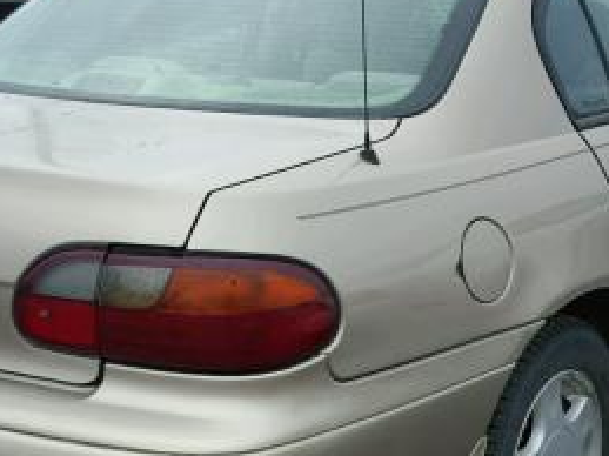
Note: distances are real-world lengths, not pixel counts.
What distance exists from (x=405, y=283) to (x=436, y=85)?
0.56m

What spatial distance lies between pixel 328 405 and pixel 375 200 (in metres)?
0.39

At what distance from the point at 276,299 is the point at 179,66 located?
1.02 meters

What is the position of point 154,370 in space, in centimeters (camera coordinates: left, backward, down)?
(26, -257, 24)

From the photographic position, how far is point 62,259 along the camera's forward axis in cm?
261

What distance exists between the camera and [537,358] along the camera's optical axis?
122 inches

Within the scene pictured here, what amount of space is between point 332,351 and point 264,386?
14 centimetres

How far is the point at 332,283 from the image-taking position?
261cm

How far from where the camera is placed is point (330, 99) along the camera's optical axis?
3.17 meters

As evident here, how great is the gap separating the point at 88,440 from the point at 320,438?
398 mm

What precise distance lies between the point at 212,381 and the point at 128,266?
9.6 inches

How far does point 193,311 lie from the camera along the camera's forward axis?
2525 millimetres

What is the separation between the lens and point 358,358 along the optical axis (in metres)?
2.65

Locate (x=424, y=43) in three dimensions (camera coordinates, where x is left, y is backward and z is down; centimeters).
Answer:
(-25, -325, -39)

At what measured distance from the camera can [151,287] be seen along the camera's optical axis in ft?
8.36

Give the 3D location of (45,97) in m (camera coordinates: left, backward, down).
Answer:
(0.58, -3.42, -0.29)

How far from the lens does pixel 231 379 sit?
2545mm

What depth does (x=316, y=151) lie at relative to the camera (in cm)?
285
